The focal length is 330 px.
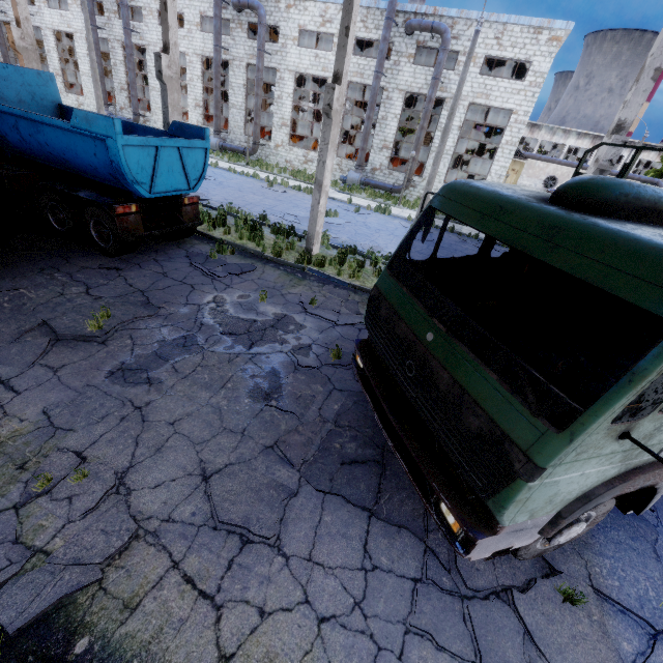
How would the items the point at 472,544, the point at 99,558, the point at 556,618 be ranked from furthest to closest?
the point at 556,618, the point at 99,558, the point at 472,544

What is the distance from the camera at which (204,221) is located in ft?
40.5

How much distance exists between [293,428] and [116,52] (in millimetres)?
42504

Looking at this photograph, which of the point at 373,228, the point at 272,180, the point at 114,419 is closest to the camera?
the point at 114,419

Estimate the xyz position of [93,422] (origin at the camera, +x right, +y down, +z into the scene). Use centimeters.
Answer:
(-323, 123, 450)

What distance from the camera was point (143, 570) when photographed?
323 centimetres

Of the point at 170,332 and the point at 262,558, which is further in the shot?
the point at 170,332

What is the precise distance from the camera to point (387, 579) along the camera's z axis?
139 inches

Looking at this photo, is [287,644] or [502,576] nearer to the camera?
[287,644]

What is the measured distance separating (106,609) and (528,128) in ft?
229

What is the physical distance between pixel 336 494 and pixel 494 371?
8.66 ft

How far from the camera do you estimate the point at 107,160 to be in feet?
24.4

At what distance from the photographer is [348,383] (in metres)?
6.14

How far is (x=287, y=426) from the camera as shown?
5.04m

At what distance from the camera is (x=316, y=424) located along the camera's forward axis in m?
5.13

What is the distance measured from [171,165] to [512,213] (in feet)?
27.5

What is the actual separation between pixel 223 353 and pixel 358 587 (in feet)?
14.0

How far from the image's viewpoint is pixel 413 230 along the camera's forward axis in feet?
13.9

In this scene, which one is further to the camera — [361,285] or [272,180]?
[272,180]

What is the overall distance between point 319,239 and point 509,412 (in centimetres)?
1011

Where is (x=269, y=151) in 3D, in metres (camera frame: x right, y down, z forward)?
(-5.45, -15.90, 29.33)

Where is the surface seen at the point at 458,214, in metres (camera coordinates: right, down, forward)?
(1.34, -1.23, 3.51)

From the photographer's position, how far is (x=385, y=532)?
3.95 meters
